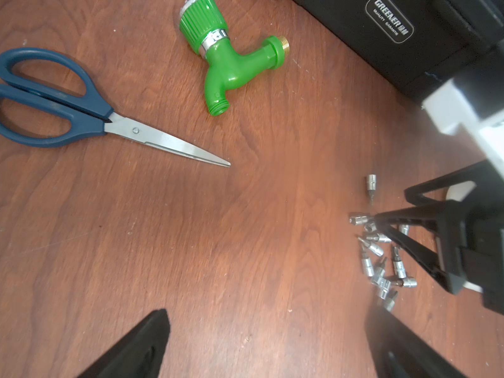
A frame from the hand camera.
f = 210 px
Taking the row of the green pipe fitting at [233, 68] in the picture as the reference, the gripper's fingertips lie below it.
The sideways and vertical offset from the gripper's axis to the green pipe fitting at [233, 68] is 33 millimetres left and 97 millimetres up.
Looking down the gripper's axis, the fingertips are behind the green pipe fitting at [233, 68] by 155 millimetres.
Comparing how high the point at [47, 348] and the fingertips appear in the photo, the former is lower.
